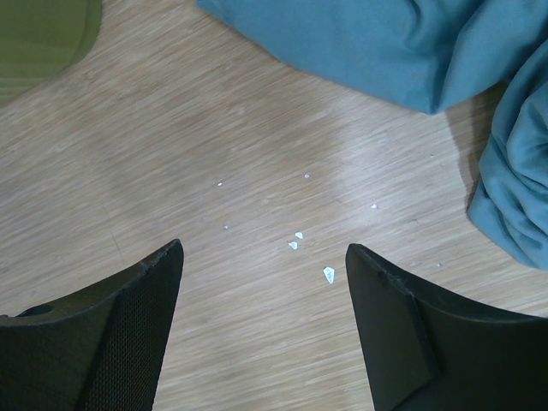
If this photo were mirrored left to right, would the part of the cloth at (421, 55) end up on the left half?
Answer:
Yes.
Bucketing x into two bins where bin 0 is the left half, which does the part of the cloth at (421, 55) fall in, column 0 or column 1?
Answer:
Column 1.
